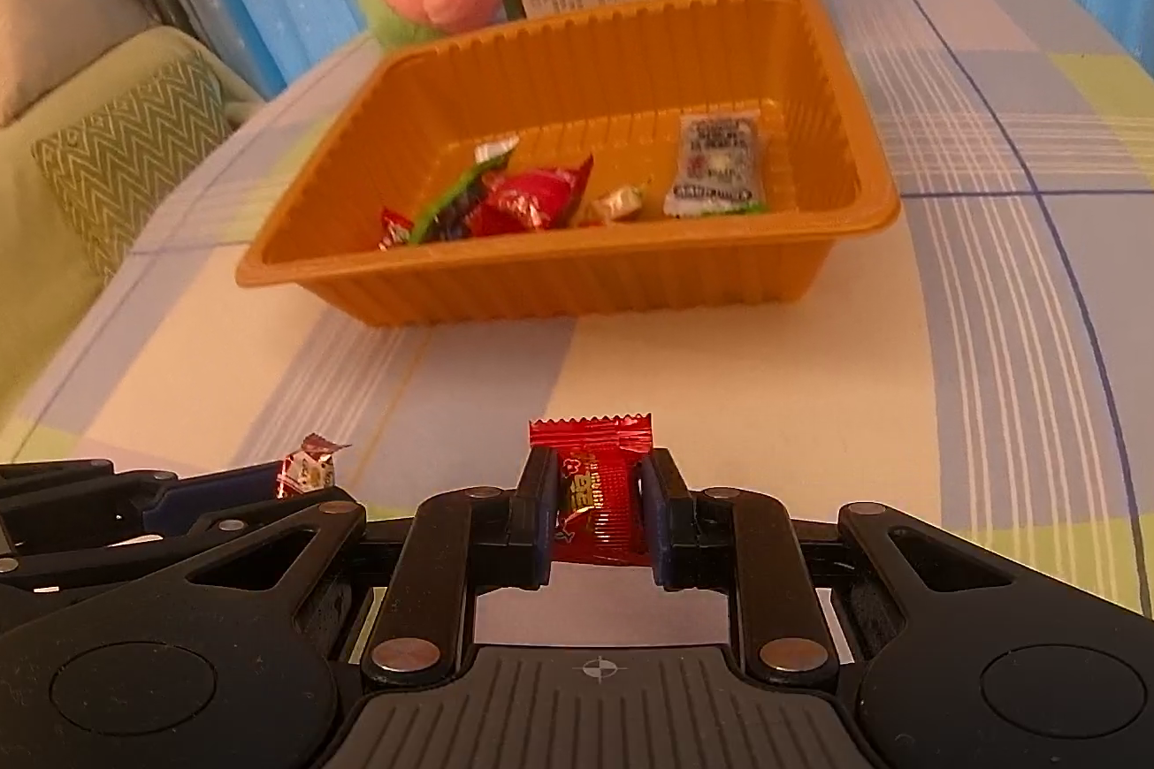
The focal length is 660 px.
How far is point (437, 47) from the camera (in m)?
0.387
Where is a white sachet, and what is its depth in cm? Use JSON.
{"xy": [714, 166], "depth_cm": 30.2}
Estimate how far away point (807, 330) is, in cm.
25.3
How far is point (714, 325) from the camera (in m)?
0.266
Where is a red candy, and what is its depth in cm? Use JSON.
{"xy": [595, 494], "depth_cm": 13.5}
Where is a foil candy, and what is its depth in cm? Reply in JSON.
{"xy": [308, 468], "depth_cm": 18.8}
